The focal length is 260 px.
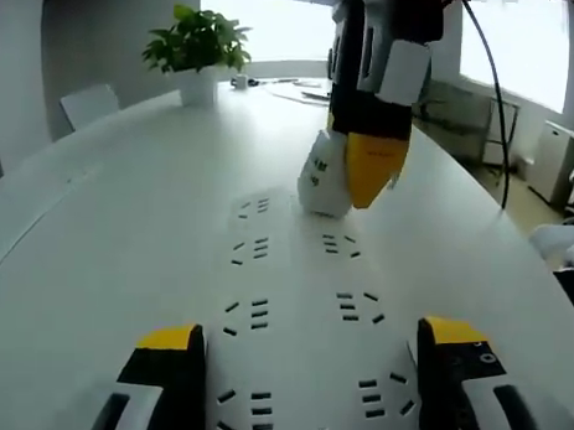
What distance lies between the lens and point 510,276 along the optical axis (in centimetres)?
14.6

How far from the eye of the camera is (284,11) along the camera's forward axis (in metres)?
1.688

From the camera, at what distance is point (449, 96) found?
195.2 centimetres

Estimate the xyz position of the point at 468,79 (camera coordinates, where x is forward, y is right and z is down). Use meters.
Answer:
(1.738, 1.645, -1.225)

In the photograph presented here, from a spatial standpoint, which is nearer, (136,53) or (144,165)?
(144,165)

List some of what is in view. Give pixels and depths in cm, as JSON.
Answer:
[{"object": "strip", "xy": [299, 316], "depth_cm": 10.7}]

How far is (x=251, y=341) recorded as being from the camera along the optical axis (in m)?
0.100

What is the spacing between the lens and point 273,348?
95mm

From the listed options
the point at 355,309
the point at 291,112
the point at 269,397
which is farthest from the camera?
the point at 291,112

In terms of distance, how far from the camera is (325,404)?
0.074m

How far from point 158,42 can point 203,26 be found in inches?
7.52

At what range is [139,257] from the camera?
189mm

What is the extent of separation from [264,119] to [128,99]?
2436mm

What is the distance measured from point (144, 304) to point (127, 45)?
283.3 centimetres

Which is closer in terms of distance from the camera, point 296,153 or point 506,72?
point 296,153

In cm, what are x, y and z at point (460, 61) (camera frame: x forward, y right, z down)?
(165.8, 153.6, -136.3)

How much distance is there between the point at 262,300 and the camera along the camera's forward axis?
11.7cm

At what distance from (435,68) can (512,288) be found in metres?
2.389
